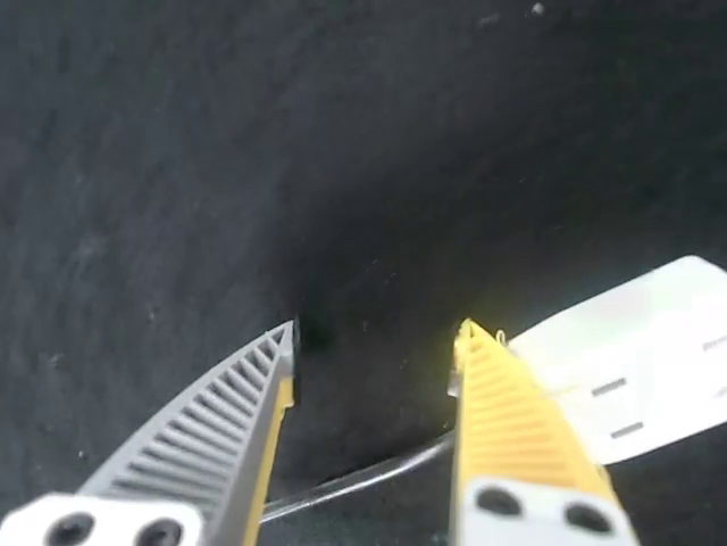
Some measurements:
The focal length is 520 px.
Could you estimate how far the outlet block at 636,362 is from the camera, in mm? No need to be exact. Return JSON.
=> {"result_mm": 98}
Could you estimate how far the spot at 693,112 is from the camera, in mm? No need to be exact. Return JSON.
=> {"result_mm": 103}
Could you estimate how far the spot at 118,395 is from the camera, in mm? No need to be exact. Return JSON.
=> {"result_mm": 128}
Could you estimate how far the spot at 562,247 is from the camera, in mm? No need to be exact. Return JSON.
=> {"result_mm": 113}
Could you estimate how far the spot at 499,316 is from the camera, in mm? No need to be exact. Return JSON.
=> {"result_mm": 119}
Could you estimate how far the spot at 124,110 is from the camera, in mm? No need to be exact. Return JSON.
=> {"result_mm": 104}
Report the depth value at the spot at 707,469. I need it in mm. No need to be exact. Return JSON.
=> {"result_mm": 134}
